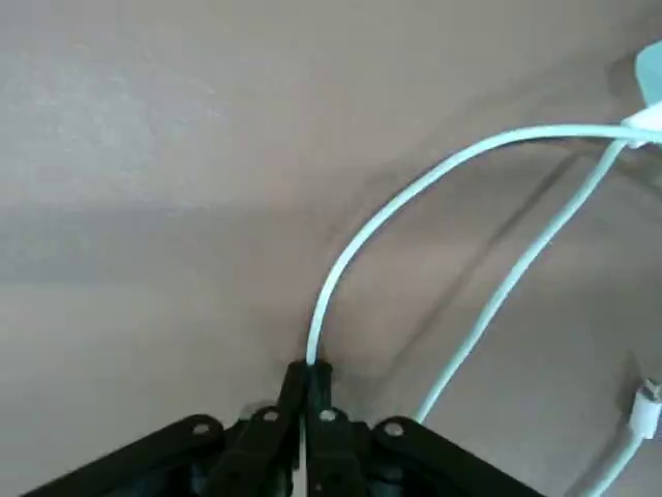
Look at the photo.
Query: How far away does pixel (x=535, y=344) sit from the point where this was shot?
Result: around 16.0 cm
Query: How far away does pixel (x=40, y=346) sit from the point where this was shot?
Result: around 16.6 cm
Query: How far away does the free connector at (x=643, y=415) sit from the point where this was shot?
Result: around 16.0 cm
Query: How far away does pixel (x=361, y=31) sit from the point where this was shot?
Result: around 13.7 cm
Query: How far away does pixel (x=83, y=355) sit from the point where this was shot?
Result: around 16.6 cm
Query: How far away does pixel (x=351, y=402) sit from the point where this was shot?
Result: around 16.7 cm
